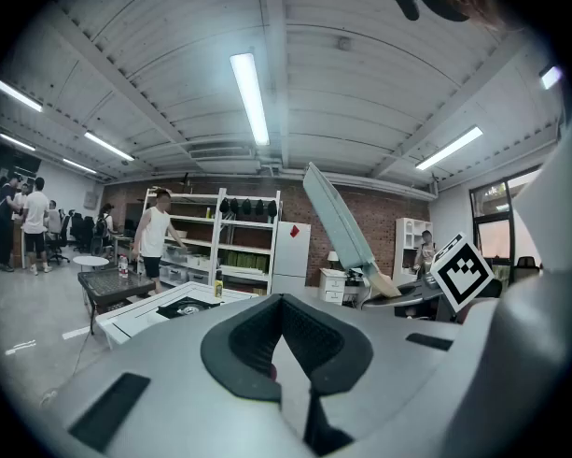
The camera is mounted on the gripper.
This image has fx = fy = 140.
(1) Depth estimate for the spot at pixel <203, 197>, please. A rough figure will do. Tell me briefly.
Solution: 2.3 metres or so.
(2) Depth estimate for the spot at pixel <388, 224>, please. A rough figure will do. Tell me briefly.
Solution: Estimated at 2.8 metres.
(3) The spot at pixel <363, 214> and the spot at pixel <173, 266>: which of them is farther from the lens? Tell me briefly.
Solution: Probably the spot at pixel <363, 214>.
